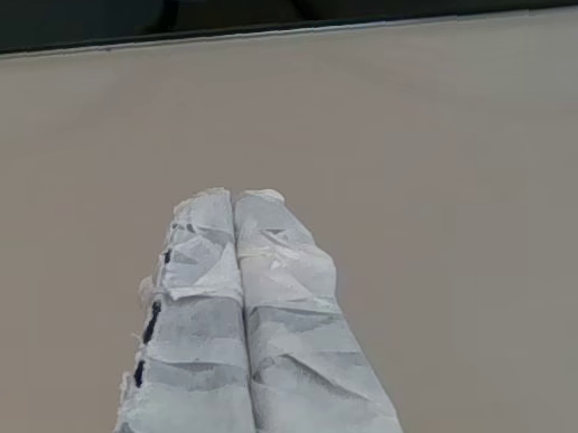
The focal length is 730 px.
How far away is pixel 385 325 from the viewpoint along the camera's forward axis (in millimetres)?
275

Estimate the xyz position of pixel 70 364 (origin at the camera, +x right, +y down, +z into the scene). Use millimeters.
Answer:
(-79, 54, 255)

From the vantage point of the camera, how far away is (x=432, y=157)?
0.337 metres

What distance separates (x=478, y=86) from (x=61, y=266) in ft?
0.707

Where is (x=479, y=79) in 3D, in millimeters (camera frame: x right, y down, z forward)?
(90, -65, 375)

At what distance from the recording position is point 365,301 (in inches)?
11.09

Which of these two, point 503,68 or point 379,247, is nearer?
point 379,247

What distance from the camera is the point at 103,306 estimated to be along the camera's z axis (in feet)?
0.893

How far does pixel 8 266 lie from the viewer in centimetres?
28.4

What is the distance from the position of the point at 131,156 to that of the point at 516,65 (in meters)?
0.193

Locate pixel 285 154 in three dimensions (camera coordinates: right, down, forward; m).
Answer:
(-0.003, -0.027, 0.335)

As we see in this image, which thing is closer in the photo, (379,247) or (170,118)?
(379,247)

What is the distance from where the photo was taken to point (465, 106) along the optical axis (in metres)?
0.361

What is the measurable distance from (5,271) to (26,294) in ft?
0.054

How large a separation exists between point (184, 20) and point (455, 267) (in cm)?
20.6

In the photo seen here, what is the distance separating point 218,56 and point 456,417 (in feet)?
0.717

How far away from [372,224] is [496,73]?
0.120 m

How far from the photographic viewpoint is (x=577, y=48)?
15.48 inches

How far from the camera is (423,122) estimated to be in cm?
35.2

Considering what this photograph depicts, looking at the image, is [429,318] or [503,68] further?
[503,68]

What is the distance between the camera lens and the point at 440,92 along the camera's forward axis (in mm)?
368
